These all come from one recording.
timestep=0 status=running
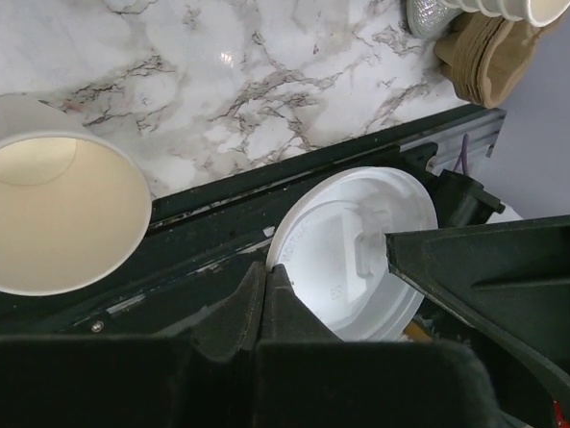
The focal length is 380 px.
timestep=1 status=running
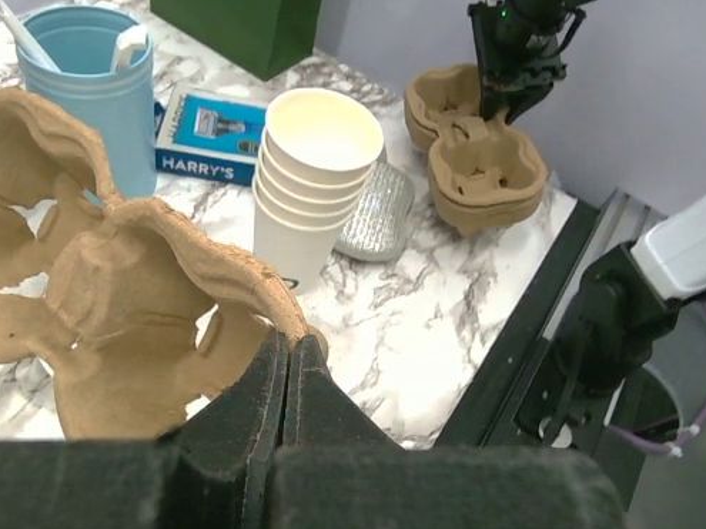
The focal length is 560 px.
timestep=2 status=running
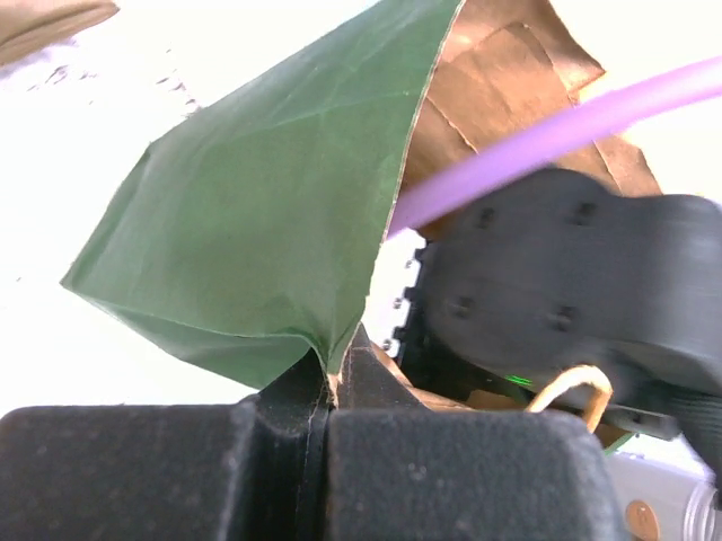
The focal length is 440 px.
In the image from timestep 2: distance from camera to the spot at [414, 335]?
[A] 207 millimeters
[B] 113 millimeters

A

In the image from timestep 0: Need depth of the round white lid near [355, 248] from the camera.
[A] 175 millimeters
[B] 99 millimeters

A

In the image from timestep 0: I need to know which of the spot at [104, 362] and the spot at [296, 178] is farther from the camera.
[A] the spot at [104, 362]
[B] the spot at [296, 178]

B

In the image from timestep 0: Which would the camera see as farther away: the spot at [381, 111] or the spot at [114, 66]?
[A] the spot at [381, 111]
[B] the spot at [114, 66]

A

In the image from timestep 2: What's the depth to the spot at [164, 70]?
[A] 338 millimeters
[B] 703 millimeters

A

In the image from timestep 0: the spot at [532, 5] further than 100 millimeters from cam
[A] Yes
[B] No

A

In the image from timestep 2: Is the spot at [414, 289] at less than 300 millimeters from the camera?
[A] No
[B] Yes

B

